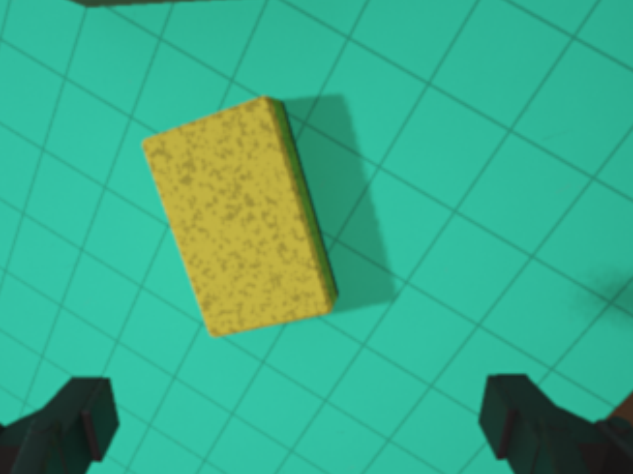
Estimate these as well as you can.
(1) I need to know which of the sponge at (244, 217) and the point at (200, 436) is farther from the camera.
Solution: the point at (200, 436)
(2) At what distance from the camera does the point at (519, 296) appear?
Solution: 23.7 centimeters
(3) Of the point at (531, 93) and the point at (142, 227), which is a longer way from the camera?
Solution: the point at (142, 227)
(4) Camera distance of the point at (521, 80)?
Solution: 22.0 centimeters
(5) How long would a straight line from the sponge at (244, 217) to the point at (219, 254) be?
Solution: 2.3 centimeters
